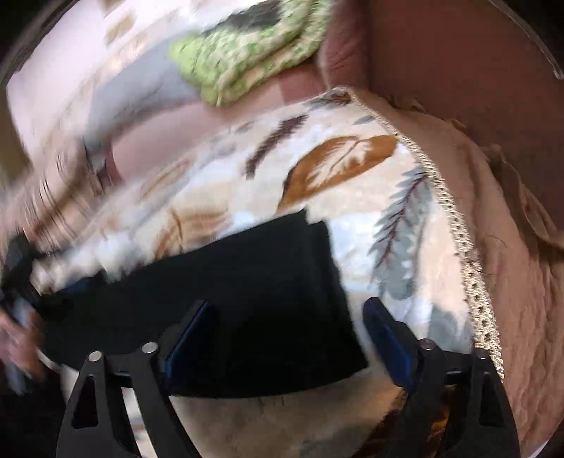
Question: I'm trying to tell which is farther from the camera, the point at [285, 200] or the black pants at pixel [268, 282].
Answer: the point at [285, 200]

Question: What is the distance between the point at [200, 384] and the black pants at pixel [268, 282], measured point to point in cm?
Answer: 8.0 centimeters

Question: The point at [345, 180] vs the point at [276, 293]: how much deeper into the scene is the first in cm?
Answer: 6.8 centimeters

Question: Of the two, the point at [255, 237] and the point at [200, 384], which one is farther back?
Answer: the point at [255, 237]

